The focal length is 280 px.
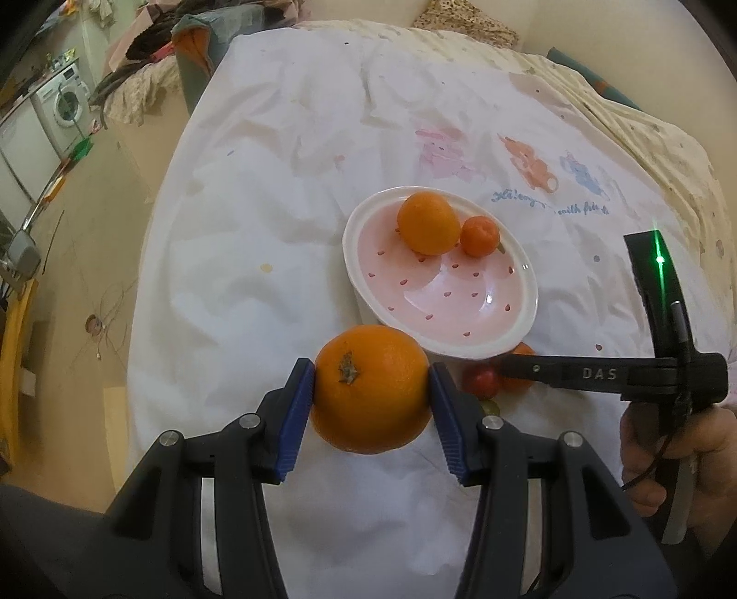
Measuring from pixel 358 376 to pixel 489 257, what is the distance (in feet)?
0.79

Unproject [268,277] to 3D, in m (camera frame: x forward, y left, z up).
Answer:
(0.224, 0.084, 0.015)

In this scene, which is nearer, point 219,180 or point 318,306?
point 318,306

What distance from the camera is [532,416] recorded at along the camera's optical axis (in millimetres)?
206

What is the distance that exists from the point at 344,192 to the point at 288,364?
0.617ft

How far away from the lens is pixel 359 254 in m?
0.25

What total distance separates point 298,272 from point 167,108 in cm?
68.1

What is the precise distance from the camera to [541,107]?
561mm

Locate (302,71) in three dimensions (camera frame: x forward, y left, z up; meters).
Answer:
(0.417, 0.133, 0.440)

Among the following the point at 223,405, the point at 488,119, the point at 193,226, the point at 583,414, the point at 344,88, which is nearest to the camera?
the point at 223,405

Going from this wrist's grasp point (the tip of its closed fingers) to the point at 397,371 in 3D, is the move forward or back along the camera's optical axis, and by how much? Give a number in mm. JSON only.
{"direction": "back", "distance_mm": 22}

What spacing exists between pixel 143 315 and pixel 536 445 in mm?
318

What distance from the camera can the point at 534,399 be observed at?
0.705 ft

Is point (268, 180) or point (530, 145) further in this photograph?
point (530, 145)

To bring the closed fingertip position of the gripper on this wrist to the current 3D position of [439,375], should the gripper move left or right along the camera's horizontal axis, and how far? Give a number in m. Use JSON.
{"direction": "right", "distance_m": 0.027}

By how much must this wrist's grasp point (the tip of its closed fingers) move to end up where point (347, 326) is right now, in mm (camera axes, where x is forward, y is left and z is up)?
(92, 18, 11)

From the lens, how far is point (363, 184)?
301mm

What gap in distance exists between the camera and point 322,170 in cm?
30.2

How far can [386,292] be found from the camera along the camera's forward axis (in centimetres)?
24.5

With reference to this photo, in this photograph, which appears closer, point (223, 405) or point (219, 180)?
point (223, 405)

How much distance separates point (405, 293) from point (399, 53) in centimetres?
72.7

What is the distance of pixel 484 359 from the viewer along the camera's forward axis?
0.22m

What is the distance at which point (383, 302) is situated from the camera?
236 mm

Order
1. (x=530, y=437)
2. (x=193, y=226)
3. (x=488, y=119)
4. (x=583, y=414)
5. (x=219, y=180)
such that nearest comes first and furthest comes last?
(x=530, y=437), (x=583, y=414), (x=193, y=226), (x=219, y=180), (x=488, y=119)

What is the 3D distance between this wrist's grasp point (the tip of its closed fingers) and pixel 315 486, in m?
0.10

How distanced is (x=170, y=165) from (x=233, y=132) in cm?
9.4

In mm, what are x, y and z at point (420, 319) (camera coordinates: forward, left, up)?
(241, -43, -20)
